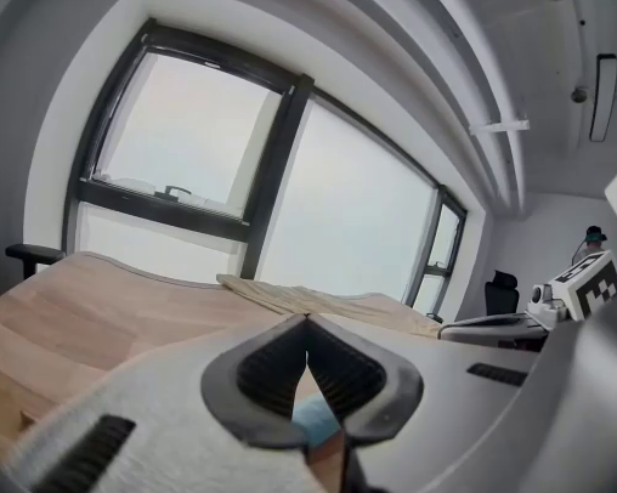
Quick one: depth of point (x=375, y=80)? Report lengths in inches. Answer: 26.5 in.
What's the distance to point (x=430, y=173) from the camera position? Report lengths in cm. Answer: Depth: 148.4 cm.
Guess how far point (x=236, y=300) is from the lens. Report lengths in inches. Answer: It's about 21.0 in away.
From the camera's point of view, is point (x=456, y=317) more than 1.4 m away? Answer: Yes
